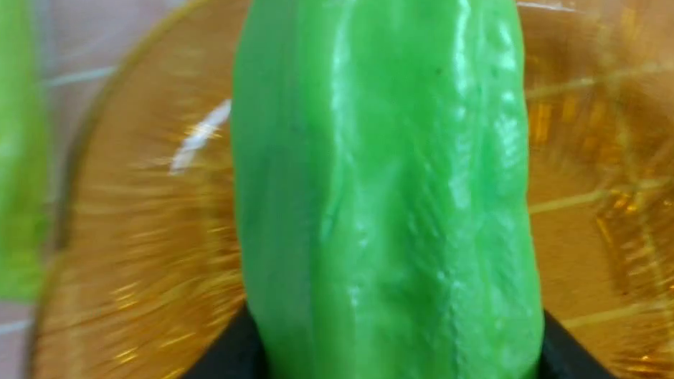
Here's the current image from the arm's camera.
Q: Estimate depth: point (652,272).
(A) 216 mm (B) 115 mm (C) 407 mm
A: A
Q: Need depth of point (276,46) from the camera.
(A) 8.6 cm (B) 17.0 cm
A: A
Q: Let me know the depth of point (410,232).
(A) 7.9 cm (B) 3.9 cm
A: A
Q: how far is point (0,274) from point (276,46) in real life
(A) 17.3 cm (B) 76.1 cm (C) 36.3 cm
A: A
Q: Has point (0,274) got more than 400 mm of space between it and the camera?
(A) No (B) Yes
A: A
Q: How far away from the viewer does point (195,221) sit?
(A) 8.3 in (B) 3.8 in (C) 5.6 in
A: A
